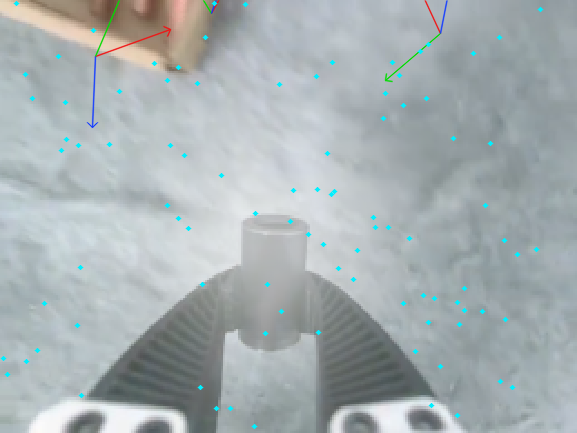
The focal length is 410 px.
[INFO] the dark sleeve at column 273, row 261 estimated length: 1.6 inches.
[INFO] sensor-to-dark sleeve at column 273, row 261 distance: 4.4 inches.
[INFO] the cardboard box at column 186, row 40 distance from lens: 6.5 inches.
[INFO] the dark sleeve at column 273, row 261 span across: 0.7 inches.
